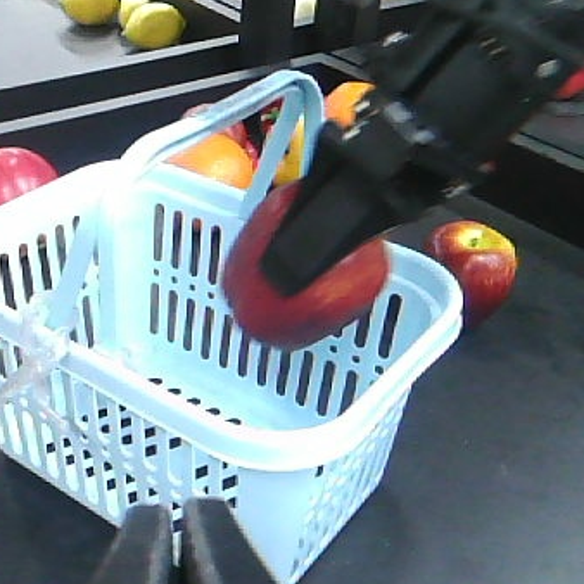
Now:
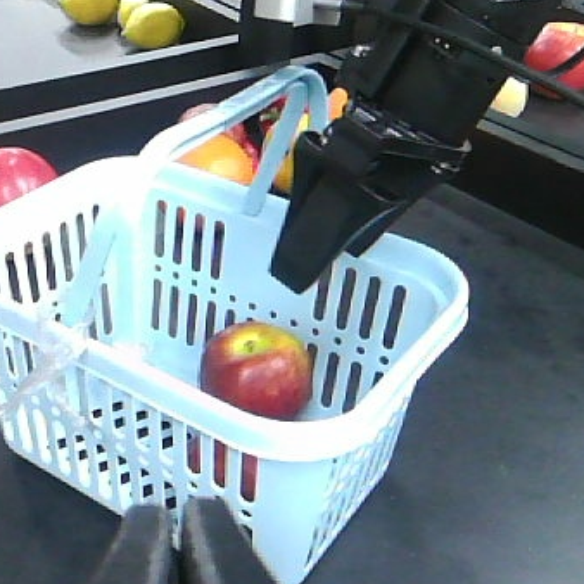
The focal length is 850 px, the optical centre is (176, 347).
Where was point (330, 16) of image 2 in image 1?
moved
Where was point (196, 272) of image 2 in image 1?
[193, 276]
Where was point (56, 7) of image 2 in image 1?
[56, 7]
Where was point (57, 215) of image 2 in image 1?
[53, 217]
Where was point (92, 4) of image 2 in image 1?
[93, 4]
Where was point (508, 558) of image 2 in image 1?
[508, 559]
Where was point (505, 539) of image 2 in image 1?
[504, 540]
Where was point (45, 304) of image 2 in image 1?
[45, 305]
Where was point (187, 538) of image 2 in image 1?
on the gripper
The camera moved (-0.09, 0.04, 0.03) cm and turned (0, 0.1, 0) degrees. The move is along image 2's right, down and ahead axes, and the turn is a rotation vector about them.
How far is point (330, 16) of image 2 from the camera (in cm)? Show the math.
In image 1: it moved, so can't triangulate
Depth ≈ 41.6 cm
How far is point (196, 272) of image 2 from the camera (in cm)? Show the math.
In image 1: (193, 276)
Lens distortion: small
Without the rotation = (193, 276) rotated by (0, -0.1, 0) degrees = (192, 276)
Shift in x = 192 - 196 = -4 px, too small to triangulate
Depth ≈ 61.0 cm
